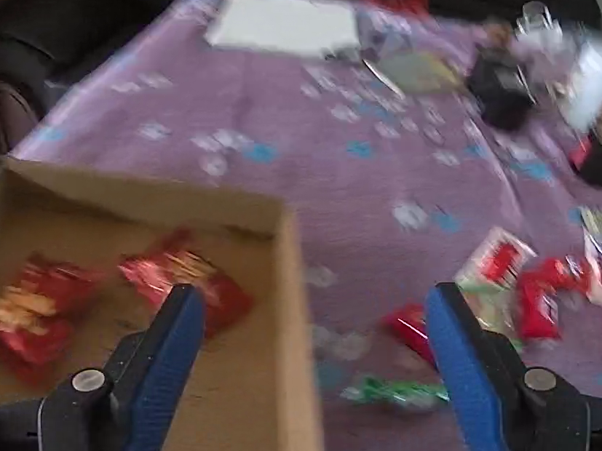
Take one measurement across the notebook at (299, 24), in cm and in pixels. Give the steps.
Real span ~ 19.4 cm
Edges: (217, 15), (356, 31)
Apparent span = sqrt((356 - 217)**2 + (31 - 15)**2) = 140 px
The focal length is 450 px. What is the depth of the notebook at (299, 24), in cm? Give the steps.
Depth = focal length * real span / apparent span = 450 * 19.4 / 140 = 62.4 cm
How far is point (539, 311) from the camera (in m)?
0.276
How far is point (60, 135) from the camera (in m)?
0.337
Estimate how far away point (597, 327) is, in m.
0.285
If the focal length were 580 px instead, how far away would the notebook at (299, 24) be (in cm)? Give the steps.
Depth = focal length * real span / apparent span = 580 * 19.4 / 140 = 80.4 cm
